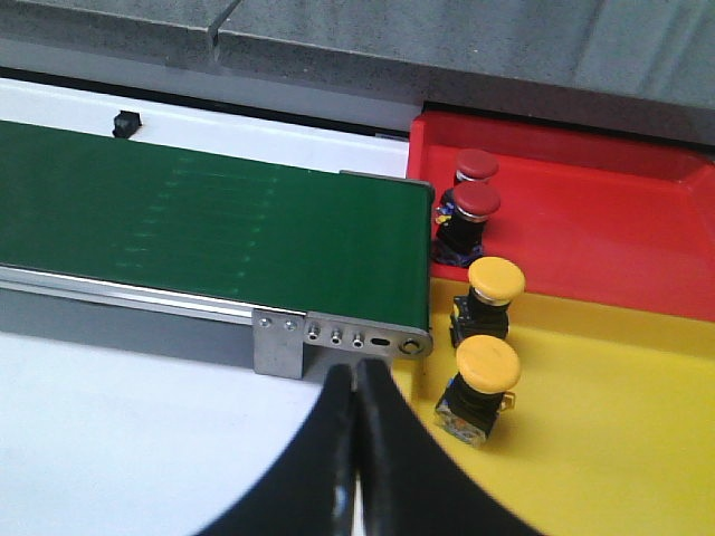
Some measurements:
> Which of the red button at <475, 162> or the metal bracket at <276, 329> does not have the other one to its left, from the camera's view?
the metal bracket
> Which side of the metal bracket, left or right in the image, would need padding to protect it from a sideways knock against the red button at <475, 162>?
right
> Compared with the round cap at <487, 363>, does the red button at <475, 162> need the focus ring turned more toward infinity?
yes
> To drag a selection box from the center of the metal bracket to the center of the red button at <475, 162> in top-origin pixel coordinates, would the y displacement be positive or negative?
negative
